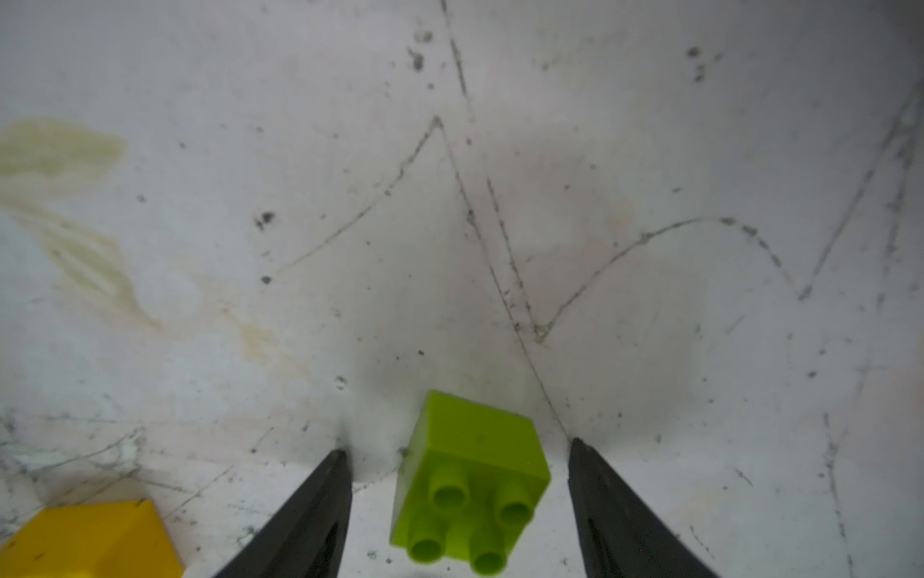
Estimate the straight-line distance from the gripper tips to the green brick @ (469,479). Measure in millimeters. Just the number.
20
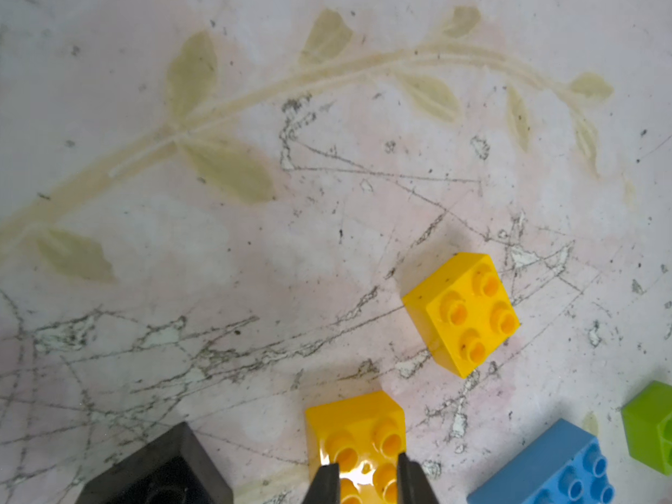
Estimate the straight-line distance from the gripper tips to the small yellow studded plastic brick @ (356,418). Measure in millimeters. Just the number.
28
